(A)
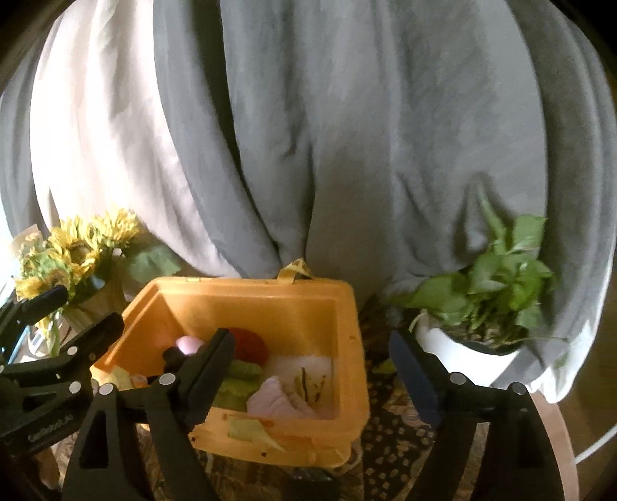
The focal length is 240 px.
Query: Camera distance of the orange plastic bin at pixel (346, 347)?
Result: 21.0 cm
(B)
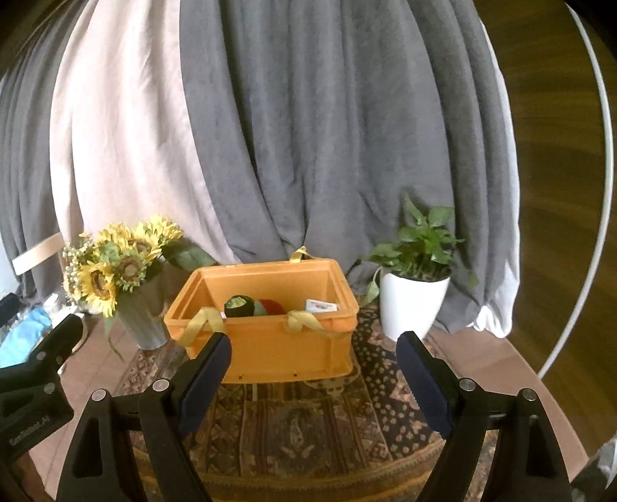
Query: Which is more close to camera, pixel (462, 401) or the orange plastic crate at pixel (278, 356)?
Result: pixel (462, 401)
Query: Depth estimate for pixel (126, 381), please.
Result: 33.5 cm
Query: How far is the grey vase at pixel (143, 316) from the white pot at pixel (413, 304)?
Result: 51.8 cm
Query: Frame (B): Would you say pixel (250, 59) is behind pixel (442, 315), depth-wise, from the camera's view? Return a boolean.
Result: false
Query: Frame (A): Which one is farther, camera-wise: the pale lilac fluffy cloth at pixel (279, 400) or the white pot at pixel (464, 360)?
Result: the pale lilac fluffy cloth
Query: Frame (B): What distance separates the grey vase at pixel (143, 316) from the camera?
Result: 39.3 cm
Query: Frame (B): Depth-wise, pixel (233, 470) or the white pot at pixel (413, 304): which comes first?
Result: pixel (233, 470)
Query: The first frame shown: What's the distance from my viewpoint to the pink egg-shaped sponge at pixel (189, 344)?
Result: 32.2 cm
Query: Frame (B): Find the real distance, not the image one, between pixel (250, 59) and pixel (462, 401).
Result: 53.6 cm
